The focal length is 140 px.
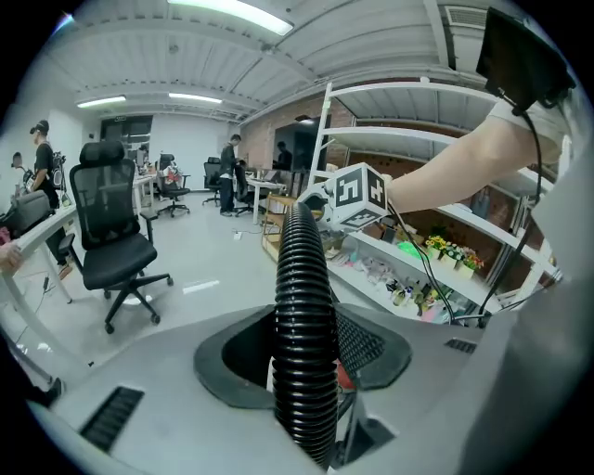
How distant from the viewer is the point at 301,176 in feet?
6.546

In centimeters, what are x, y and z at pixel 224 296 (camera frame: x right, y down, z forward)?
(-60.9, 47.6, 99.0)

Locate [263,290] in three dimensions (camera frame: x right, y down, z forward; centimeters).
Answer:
(-32.4, 46.8, 114.7)

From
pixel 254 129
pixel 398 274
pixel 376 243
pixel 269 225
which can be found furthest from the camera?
pixel 254 129

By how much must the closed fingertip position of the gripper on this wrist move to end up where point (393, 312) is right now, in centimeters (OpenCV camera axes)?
(74.2, 55.5, 81.8)

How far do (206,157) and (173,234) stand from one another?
373.8 cm

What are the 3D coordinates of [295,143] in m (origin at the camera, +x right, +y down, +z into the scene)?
(-0.072, -1.334, 1.783)

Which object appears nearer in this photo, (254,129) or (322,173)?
(322,173)

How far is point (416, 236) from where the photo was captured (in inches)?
41.46

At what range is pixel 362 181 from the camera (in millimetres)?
177

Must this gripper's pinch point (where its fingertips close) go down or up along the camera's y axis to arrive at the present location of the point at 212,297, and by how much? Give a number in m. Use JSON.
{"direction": "down", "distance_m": 0.424}

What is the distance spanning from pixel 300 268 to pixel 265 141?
3.938 meters

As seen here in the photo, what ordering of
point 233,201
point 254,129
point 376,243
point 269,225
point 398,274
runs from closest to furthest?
1. point 376,243
2. point 398,274
3. point 269,225
4. point 233,201
5. point 254,129

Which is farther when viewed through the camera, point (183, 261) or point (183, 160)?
point (183, 160)

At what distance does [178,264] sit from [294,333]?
5.383 feet

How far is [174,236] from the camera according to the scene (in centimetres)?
158.1

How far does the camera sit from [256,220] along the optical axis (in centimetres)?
246.8

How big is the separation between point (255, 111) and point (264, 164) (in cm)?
193.3

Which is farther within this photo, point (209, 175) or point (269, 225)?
point (209, 175)

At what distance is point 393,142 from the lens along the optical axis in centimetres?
92.0

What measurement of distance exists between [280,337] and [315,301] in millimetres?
34

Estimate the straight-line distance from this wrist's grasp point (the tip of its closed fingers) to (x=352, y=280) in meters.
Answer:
1.272

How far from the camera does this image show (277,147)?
6.999 ft

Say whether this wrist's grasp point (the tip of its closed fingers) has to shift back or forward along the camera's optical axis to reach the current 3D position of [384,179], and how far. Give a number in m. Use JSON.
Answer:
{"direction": "forward", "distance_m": 0.096}

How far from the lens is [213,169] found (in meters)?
3.043

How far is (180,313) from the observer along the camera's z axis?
736mm

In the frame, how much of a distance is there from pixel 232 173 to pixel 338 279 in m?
2.586
